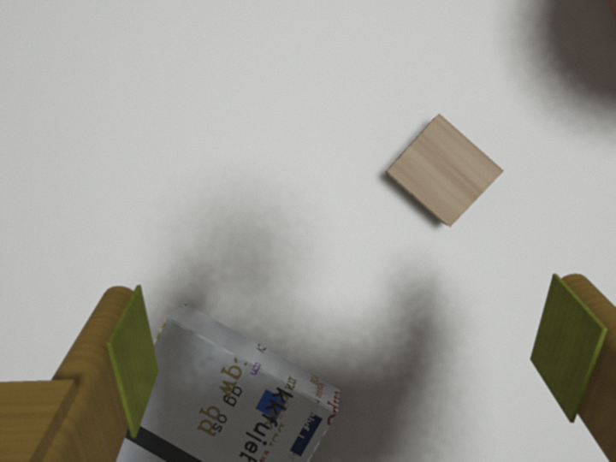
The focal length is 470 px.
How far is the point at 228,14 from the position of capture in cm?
19.9

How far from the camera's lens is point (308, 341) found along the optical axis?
0.211 m

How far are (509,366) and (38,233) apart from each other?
22.0cm

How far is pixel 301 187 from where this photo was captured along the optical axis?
203mm

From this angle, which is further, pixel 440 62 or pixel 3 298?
pixel 3 298

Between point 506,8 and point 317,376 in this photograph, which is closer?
point 506,8

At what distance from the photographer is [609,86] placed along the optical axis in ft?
0.609

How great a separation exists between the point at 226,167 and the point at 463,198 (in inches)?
3.93

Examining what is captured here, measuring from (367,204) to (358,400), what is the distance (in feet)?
0.289

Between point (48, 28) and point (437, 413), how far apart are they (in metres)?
0.241

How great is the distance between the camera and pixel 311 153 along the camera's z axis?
0.201 meters

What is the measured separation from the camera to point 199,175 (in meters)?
0.208

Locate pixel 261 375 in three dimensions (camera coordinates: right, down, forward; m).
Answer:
(-0.019, 0.059, 0.192)

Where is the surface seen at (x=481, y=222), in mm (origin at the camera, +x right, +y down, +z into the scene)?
(72, -3, 197)

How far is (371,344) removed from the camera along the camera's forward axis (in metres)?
0.207

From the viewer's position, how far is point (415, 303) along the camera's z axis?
0.667 feet

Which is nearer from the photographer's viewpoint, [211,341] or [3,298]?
[211,341]
